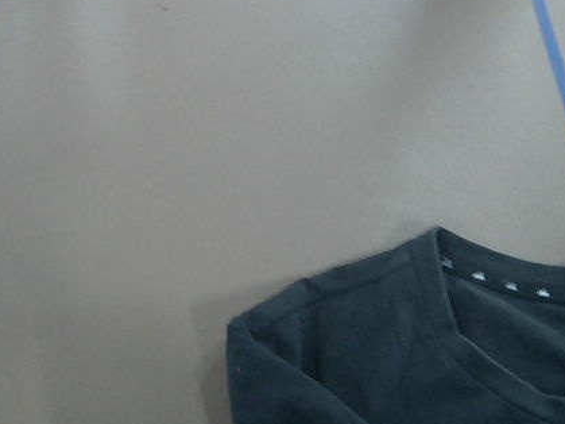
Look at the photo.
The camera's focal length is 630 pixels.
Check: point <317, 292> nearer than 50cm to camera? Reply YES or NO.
YES
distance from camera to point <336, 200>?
39.5cm
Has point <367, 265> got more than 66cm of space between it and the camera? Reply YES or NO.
NO
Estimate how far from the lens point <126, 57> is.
41.1cm
